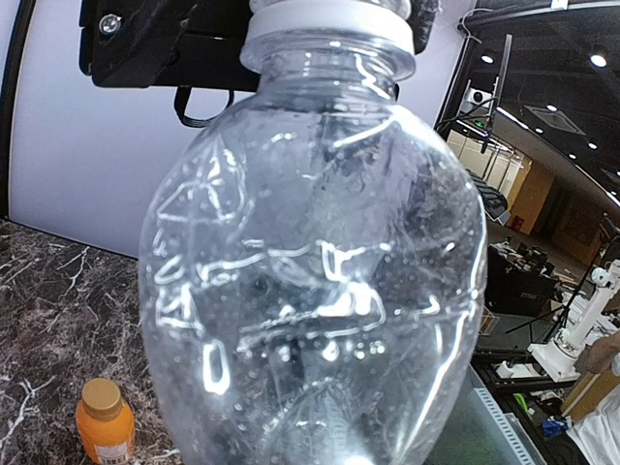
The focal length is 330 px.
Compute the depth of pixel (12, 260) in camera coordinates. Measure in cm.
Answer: Looks like 48.3 centimetres.
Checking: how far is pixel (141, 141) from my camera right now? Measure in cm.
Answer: Approximately 63.8 centimetres.
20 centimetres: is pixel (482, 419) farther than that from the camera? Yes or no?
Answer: Yes
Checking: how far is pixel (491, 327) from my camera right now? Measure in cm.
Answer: About 258.8 centimetres from the camera.
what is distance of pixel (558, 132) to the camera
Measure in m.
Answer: I'd say 3.860 metres.
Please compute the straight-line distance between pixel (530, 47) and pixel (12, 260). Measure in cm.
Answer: They're about 510.7 centimetres apart.
